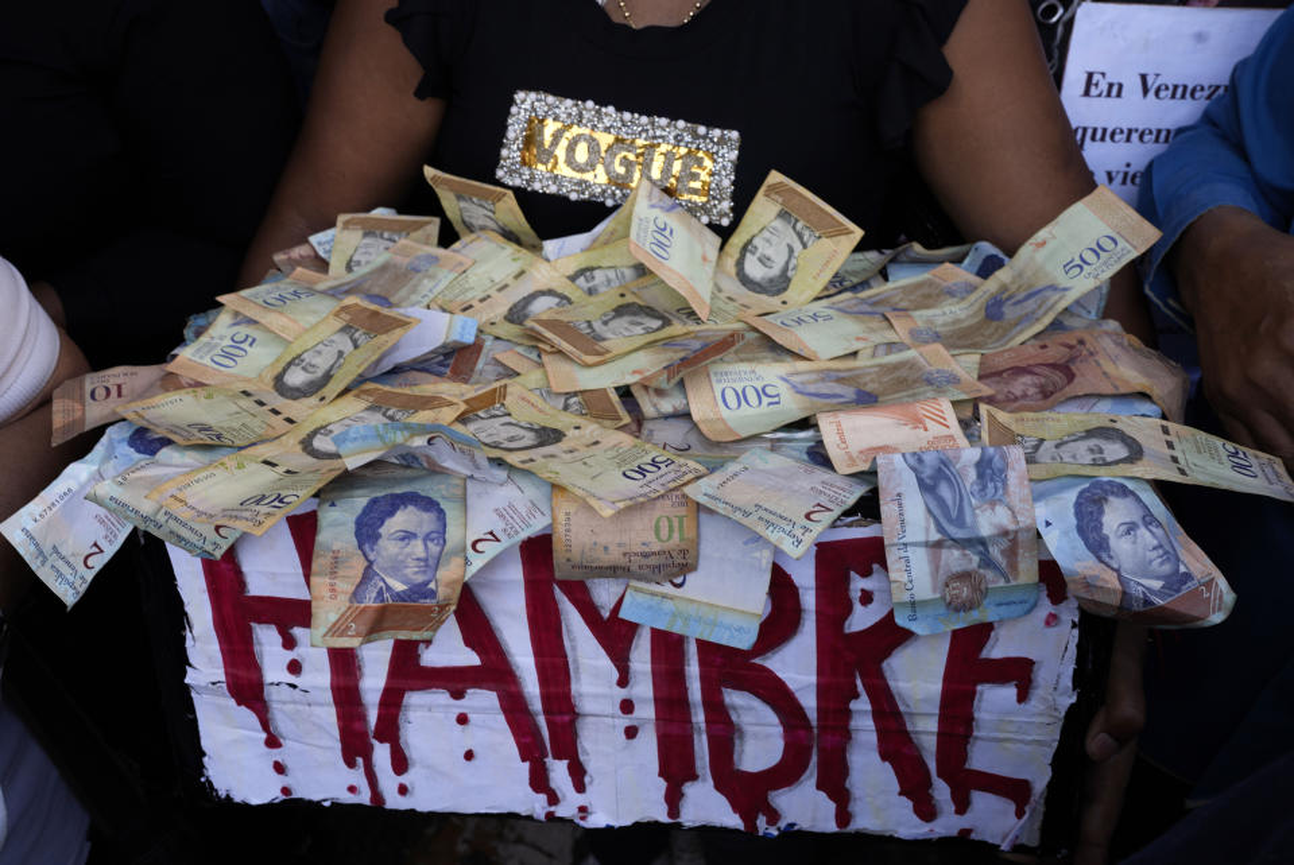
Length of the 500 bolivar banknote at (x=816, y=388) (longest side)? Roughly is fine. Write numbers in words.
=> fifteen centimetres
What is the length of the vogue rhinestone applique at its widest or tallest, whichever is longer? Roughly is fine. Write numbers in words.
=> thirteen centimetres
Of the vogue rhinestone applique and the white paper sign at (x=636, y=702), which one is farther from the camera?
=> the vogue rhinestone applique
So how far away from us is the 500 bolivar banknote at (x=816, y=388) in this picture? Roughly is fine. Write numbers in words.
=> sixty-two centimetres
